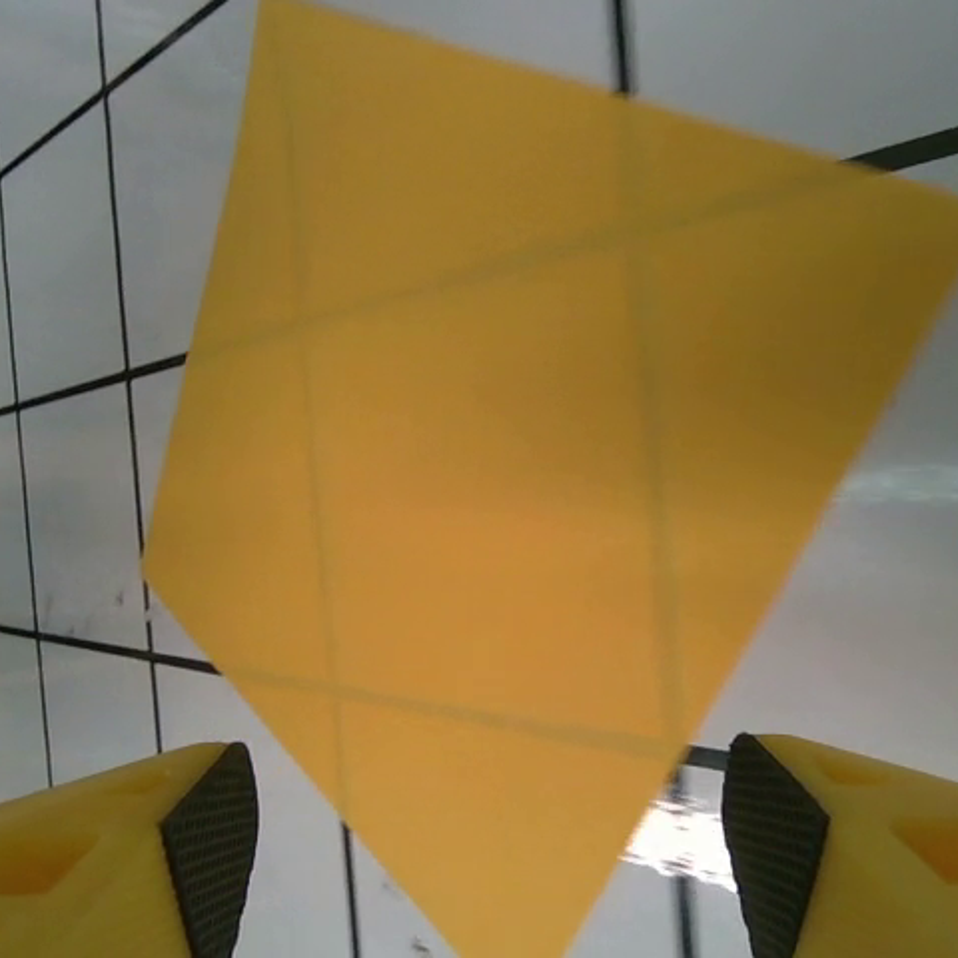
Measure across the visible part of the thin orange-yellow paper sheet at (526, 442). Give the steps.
Real size ≈ 18.8 cm
Endpoints: (396, 877), (628, 102)
Size in the image = √((628 − 396)² + (877 − 102)²) = 809 px
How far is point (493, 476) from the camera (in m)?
0.175
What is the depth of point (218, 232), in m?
0.236
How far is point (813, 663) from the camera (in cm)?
13.3
